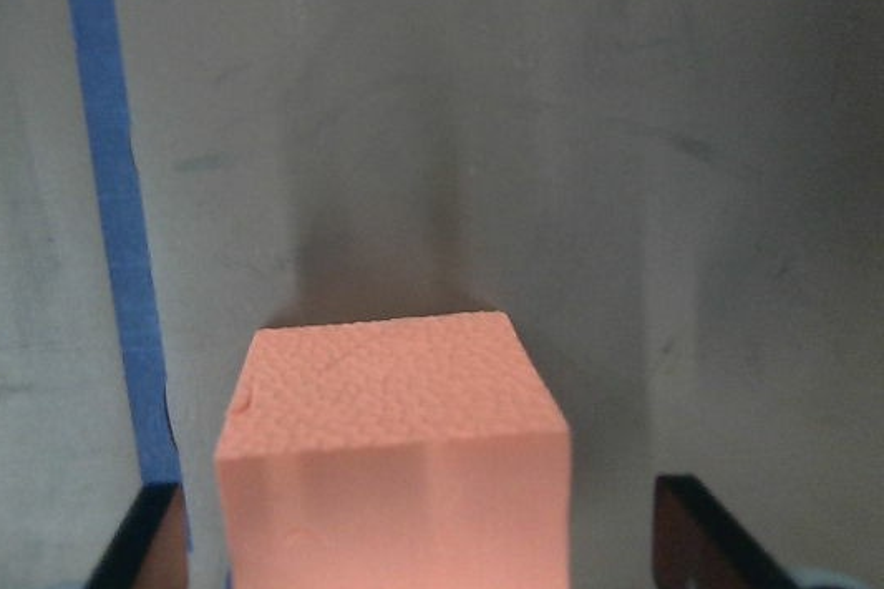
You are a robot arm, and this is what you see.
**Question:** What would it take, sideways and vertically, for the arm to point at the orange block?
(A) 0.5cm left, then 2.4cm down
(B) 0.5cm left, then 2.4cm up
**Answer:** (B)

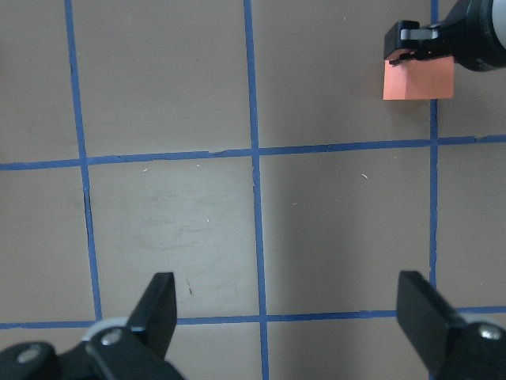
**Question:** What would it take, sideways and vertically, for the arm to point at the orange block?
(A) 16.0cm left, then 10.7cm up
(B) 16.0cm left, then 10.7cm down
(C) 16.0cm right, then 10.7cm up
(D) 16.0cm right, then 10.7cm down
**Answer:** (C)

